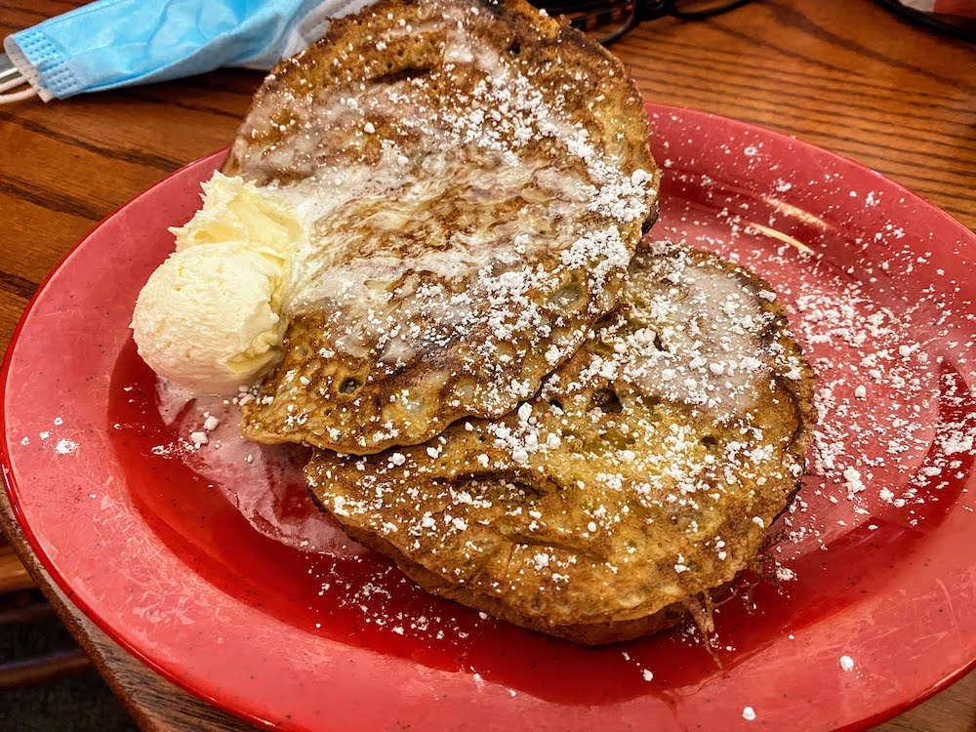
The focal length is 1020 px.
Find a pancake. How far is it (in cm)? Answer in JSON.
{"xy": [606, 465], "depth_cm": 26.0}
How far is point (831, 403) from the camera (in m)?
0.304
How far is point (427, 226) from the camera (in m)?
0.300
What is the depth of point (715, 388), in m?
0.276
